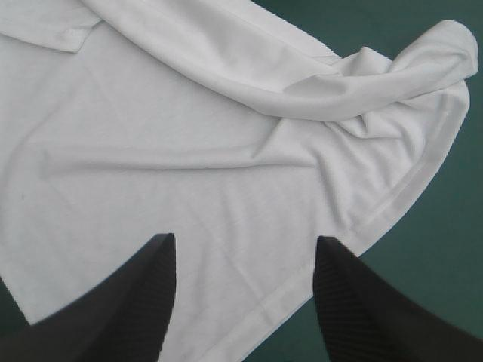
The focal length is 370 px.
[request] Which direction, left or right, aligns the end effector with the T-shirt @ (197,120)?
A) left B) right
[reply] A) left
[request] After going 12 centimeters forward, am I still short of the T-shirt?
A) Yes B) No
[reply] A) Yes
